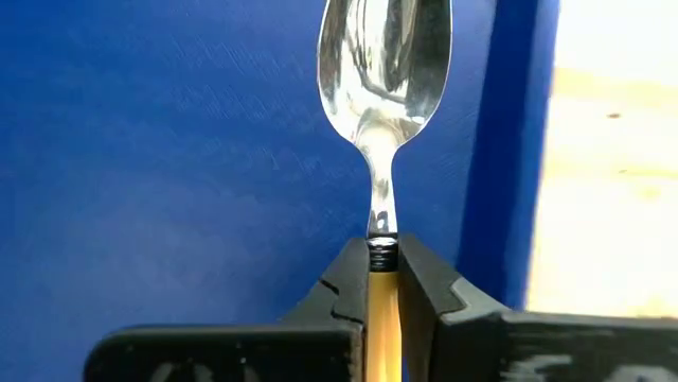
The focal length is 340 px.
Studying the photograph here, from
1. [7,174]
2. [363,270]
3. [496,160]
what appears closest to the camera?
[363,270]

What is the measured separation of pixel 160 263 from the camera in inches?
5.85

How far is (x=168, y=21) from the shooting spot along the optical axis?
16.8 cm

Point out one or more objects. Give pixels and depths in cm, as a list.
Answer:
- orange-handled spoon [386, 64]: 12.5 cm

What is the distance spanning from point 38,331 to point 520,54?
0.773 feet

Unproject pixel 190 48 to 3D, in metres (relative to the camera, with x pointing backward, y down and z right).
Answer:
(-0.165, -0.069, -0.075)

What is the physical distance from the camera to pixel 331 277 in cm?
7.5

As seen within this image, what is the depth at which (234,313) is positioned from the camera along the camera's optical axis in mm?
143

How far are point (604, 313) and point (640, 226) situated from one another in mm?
40

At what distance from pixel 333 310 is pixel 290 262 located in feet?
0.288

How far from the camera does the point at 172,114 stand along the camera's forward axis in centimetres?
16.0

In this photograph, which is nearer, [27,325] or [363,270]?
[363,270]

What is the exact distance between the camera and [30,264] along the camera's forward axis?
152 millimetres

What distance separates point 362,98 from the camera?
0.125 m

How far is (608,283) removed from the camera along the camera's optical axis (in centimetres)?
13.9

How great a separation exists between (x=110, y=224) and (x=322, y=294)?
0.132 m

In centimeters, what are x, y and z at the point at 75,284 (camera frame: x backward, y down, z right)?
(-14.9, 4.1, -11.9)
